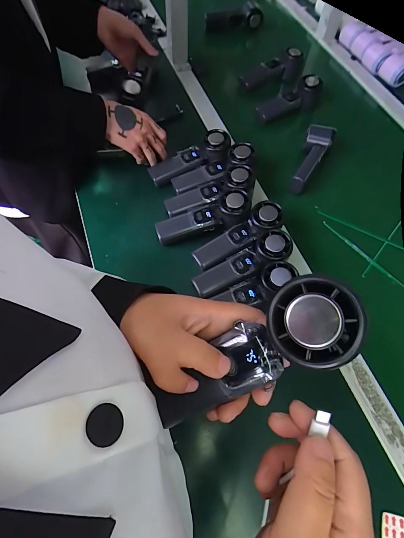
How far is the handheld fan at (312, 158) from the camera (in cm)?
59.7
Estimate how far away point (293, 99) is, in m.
0.664
